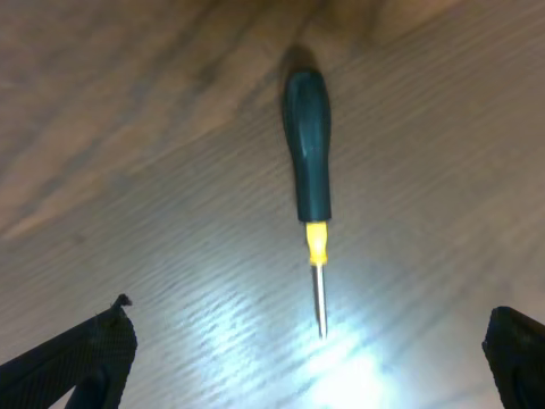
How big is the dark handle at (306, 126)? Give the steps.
Actual size ≈ 7.4 cm
Edges: (306, 70), (307, 222)
Size in the image = √((307 − 306)² + (222 − 70)²) = 152 px
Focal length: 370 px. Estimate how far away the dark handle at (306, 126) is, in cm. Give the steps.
Distance from the camera = focal length × actual size / size in the image = 370 × 7.4 / 152 = 18.0 cm
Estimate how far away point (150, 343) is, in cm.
21.4
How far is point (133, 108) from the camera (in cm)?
18.4
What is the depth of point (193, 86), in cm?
18.4
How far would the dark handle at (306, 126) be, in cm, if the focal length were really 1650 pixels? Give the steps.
Distance from the camera = focal length × actual size / size in the image = 1650 × 7.4 / 152 = 80.3 cm
